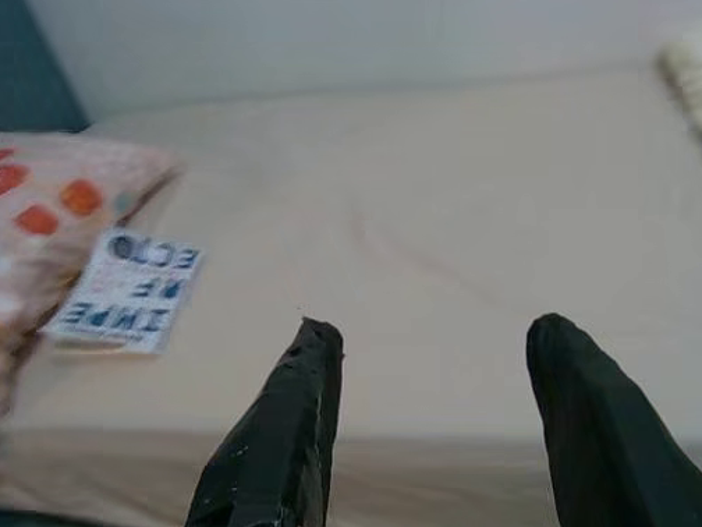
distance from camera to the spot at pixel [428, 151] = 967mm
viewer distance to the spot at pixel [248, 431] = 72mm
which farther the spot at pixel [35, 389] or the spot at pixel [153, 272] = the spot at pixel [153, 272]
the spot at pixel [39, 395] distance to camera = 695mm
